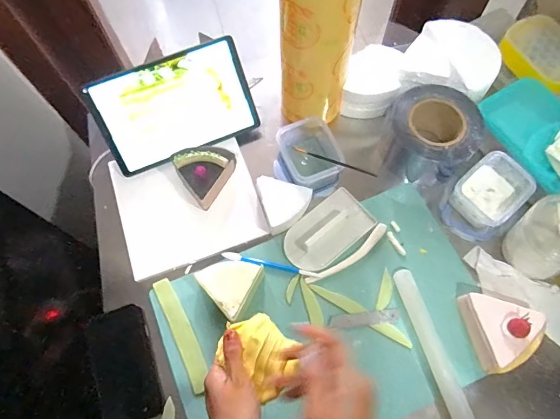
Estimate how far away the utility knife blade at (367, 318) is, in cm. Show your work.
Opposite edges: (327, 323), (398, 315)
Physical size ≈ 10.2 cm
Size in the image = √((398 - 327)² + (323 - 315)²) = 71 px
Focal length ≈ 400 px
Depth = focal length · physical size / size in the image = 400 · 10.2 / 71 = 57.5 cm
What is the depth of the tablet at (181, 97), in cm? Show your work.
Opposite edges: (101, 133), (246, 78)
Physical size ≈ 24.8 cm
Size in the image = √((246 - 101)² + (133 - 78)²) = 155 px
Depth = focal length · physical size / size in the image = 400 · 24.8 / 155 = 64.0 cm
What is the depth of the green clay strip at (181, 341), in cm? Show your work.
Opposite edges: (160, 280), (203, 391)
Physical size ≈ 16.9 cm
Size in the image = √((203 - 160)² + (391 - 280)²) = 119 px
Depth = focal length · physical size / size in the image = 400 · 16.9 / 119 = 56.8 cm
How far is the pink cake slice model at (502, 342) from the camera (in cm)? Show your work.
Opposite edges: (463, 321), (546, 321)
Physical size ≈ 11.0 cm
Size in the image = 546 - 463 = 83 px
Depth = focal length · physical size / size in the image = 400 · 11.0 / 83 = 53.0 cm
